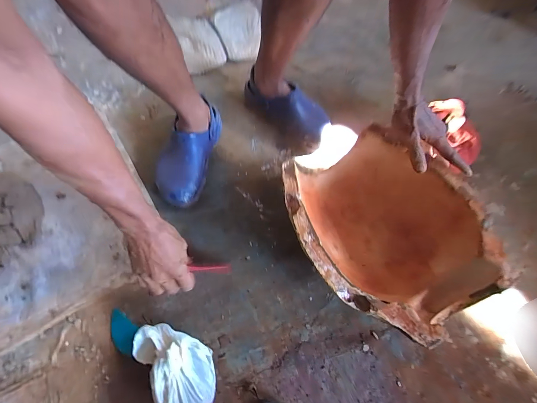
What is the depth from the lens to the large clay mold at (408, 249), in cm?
47.1
